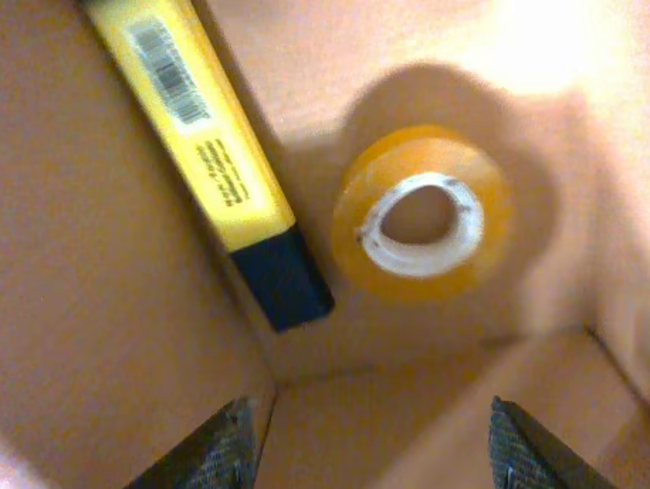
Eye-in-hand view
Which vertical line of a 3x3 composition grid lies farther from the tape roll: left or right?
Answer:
left
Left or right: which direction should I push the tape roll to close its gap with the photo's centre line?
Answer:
left
